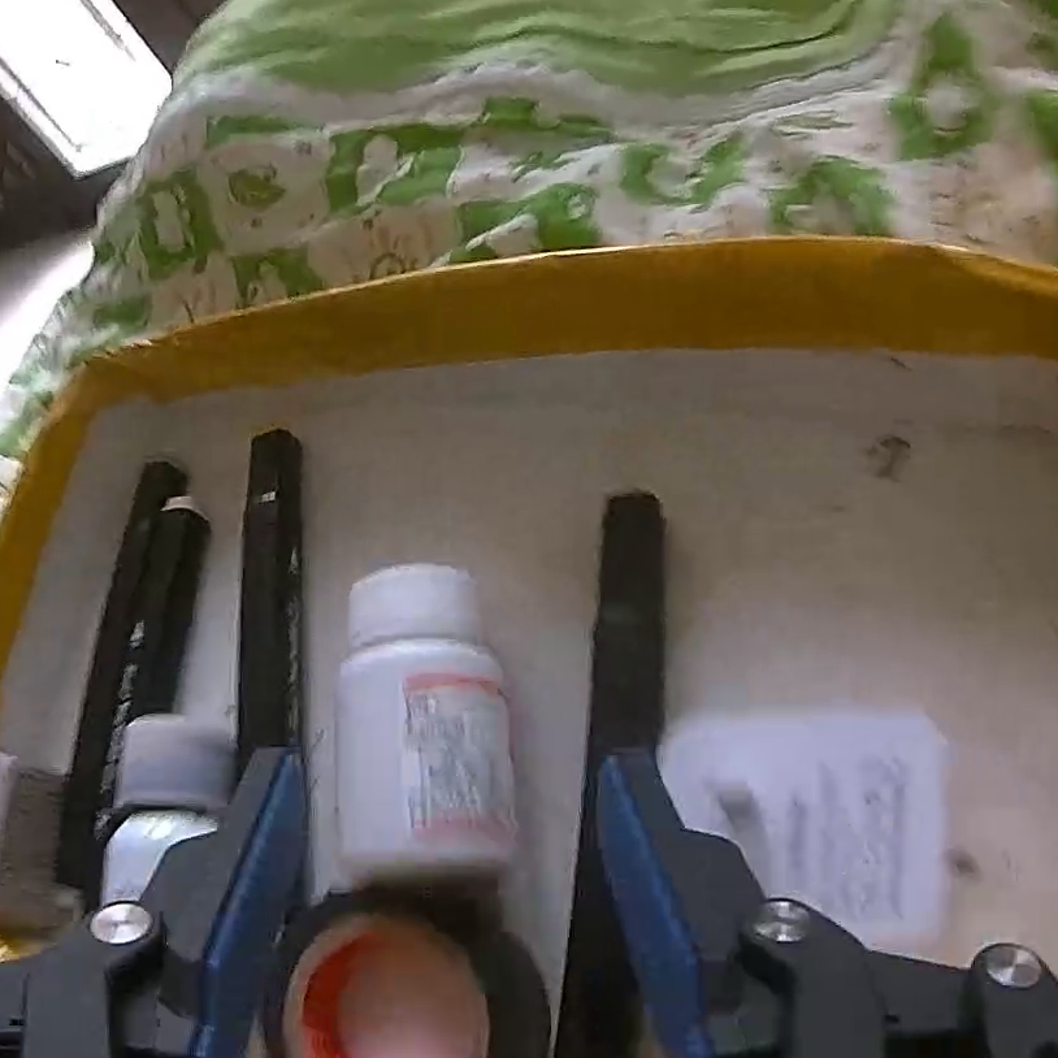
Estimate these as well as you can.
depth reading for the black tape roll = 0.147 m
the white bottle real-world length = 0.062 m
